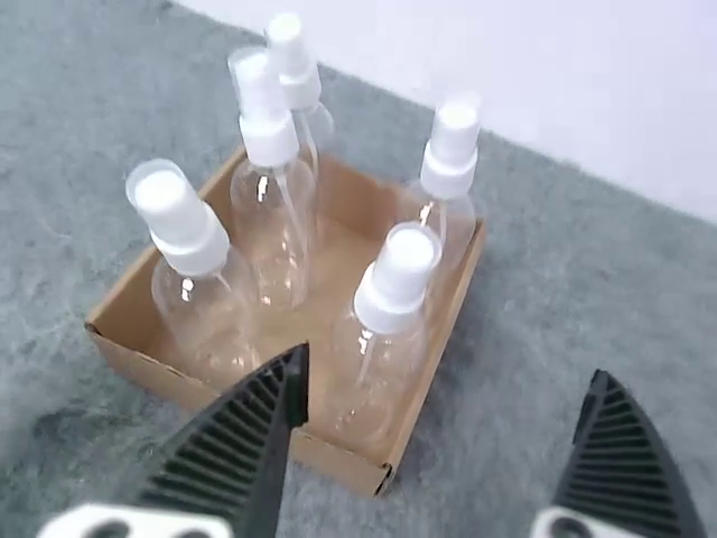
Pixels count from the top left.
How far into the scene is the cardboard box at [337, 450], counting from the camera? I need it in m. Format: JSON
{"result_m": 0.217}
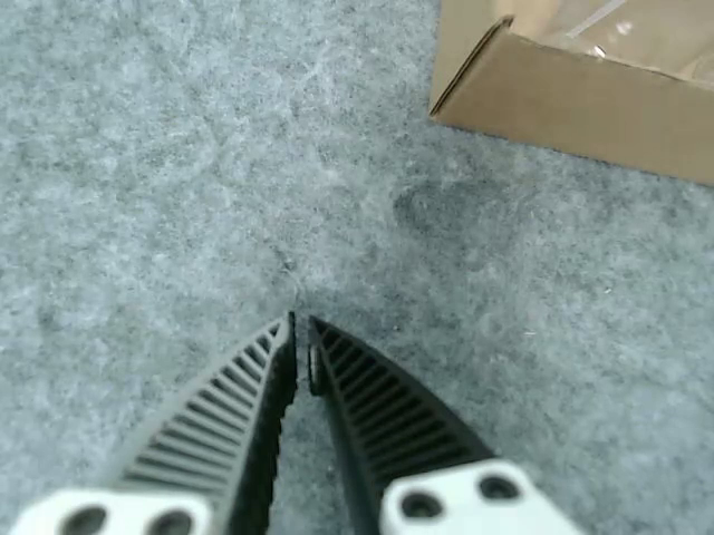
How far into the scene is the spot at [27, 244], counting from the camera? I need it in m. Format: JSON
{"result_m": 0.144}
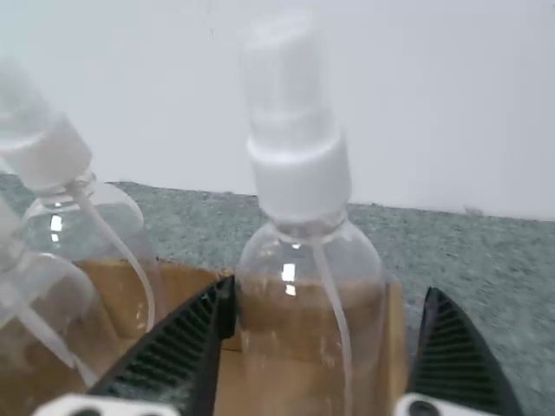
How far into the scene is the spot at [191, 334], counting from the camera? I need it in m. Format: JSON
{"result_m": 0.096}
